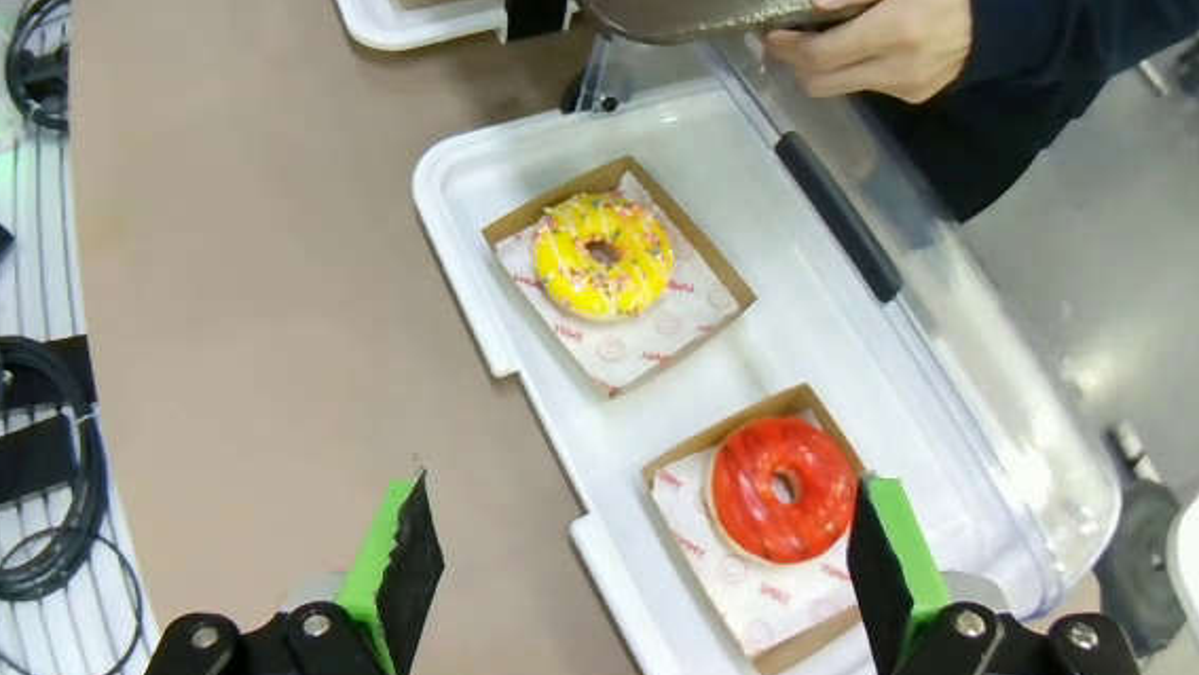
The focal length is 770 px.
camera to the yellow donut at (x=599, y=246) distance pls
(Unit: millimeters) 508 mm
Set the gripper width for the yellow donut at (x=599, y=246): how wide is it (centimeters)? 10 cm
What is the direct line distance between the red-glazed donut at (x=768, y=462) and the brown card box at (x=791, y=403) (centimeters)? 5 cm
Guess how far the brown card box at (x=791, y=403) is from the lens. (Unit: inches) 19 in
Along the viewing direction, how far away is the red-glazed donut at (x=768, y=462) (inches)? 18 in
